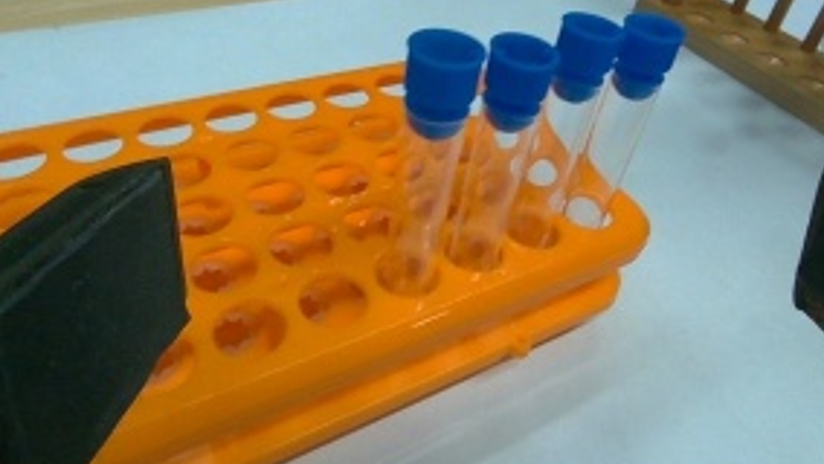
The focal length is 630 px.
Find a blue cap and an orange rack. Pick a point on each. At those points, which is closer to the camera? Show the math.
Blue cap: at (445, 50), depth ≈ 13.1 cm
Orange rack: at (309, 352), depth ≈ 15.3 cm
Compare the depths: 13.1 < 15.3
Closer: blue cap
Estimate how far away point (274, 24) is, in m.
0.383
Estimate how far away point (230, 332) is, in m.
0.162
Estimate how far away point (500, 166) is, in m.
0.162
